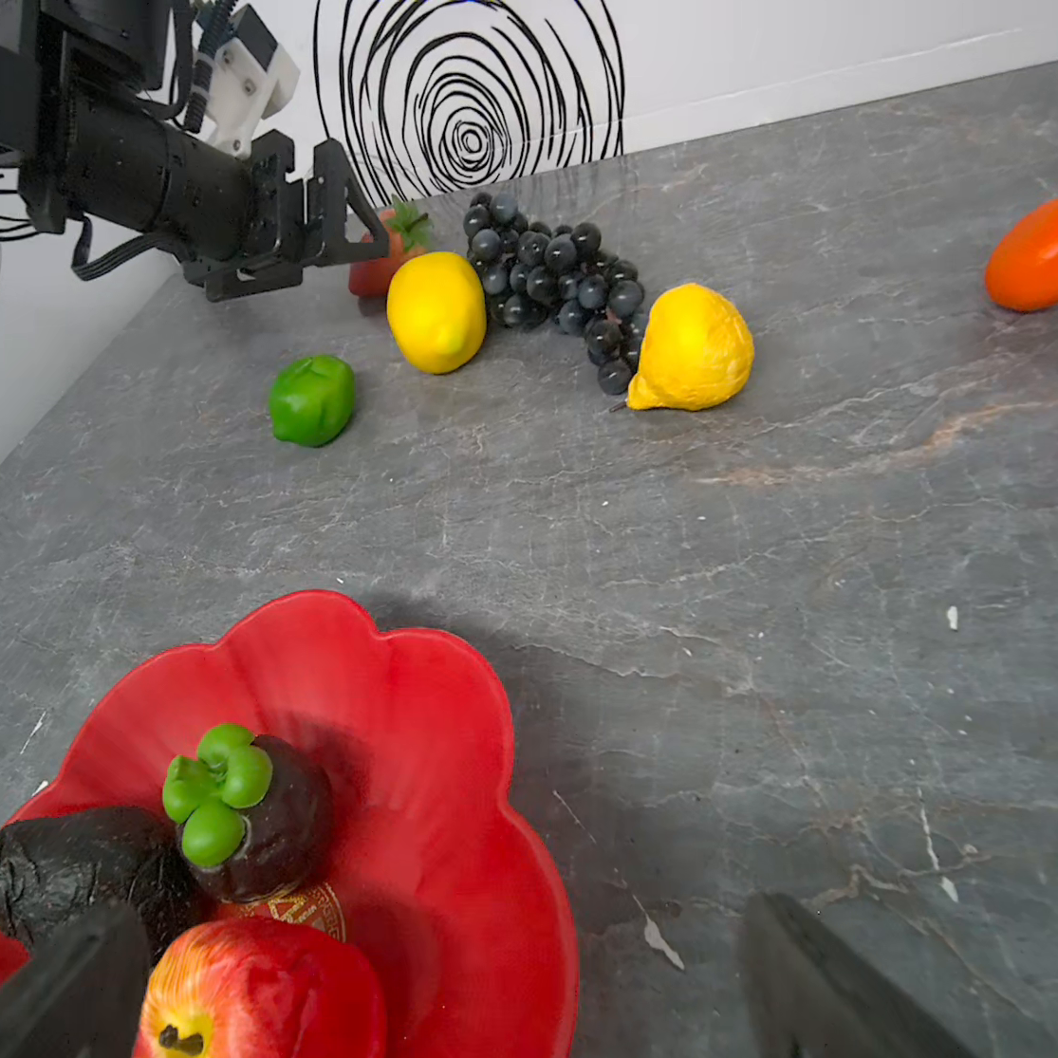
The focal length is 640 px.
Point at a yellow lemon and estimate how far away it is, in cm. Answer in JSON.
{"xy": [697, 342], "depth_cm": 29.4}
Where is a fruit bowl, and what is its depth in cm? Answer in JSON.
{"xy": [444, 880], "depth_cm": 23.7}
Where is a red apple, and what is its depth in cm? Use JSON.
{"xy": [261, 1030], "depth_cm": 17.1}
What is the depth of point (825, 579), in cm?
25.5
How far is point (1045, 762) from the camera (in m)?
0.196
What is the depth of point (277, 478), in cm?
44.3
